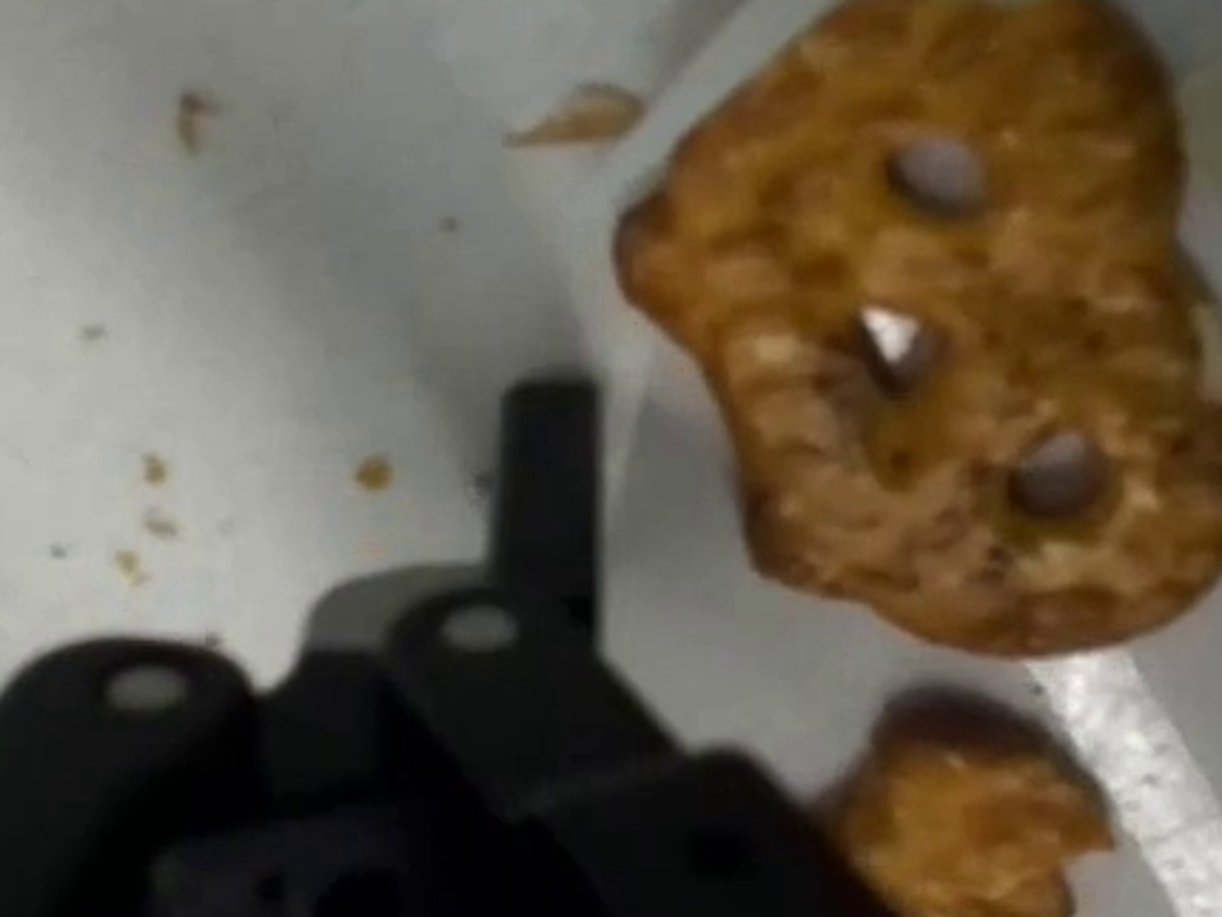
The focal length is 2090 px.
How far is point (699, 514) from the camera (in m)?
0.168
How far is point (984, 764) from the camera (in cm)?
17.2
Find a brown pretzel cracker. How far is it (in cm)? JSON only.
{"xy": [995, 445], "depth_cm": 16.0}
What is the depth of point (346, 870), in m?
0.116
